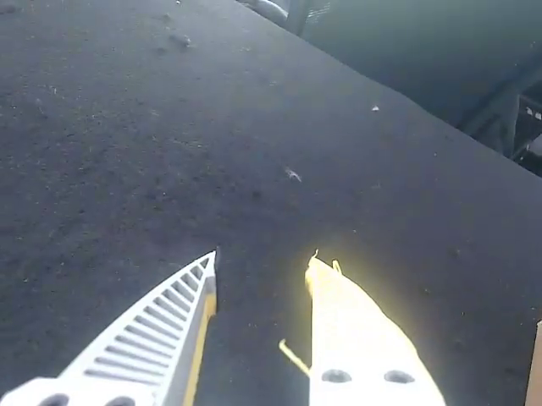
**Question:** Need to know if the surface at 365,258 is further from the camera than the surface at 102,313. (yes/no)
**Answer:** Yes

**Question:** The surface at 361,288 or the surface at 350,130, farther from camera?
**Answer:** The surface at 350,130

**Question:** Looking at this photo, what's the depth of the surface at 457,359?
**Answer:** Around 223 millimeters

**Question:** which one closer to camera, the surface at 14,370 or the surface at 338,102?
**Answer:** The surface at 14,370

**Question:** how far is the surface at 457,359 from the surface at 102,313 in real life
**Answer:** Around 198 millimeters

